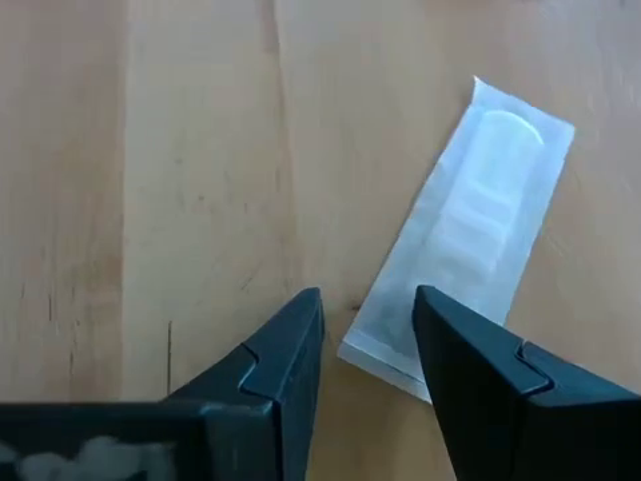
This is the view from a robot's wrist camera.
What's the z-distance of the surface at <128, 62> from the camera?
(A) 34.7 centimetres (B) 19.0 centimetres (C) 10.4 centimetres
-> C
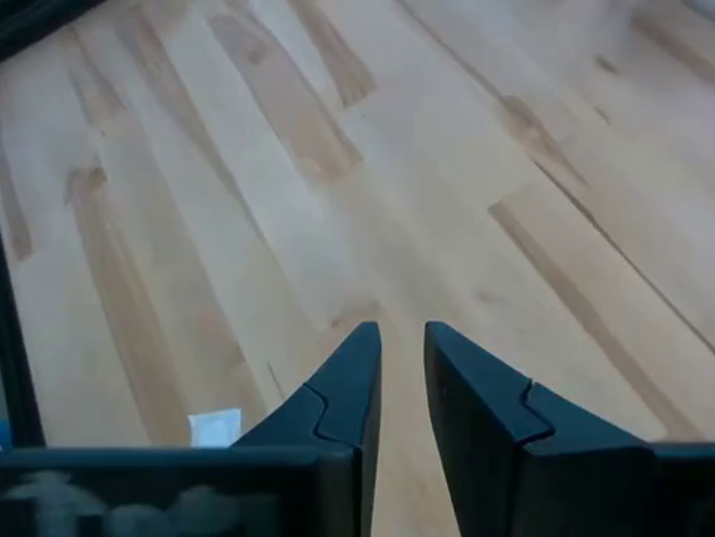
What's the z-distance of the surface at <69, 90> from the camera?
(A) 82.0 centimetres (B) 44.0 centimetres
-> B
